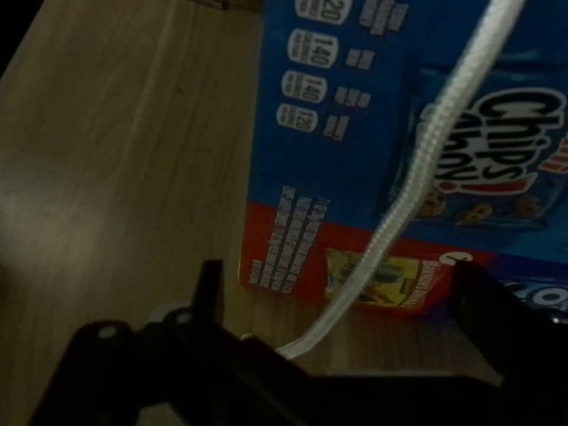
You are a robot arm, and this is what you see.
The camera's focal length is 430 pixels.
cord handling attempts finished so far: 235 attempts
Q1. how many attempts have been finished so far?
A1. 235 attempts have been finished so far.

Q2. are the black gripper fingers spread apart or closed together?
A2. spread apart

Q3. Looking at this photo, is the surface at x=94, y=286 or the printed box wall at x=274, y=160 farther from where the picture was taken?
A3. The surface at x=94, y=286.

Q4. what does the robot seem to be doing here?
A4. it seems to be handling a white cord next to a snack box.

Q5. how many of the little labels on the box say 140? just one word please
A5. two

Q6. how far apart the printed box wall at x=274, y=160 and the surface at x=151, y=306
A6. Approximately 0.163 meters.

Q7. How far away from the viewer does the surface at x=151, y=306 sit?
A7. Approximately 0.280 meters.

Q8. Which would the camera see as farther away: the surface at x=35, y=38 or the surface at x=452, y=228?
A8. The surface at x=35, y=38.

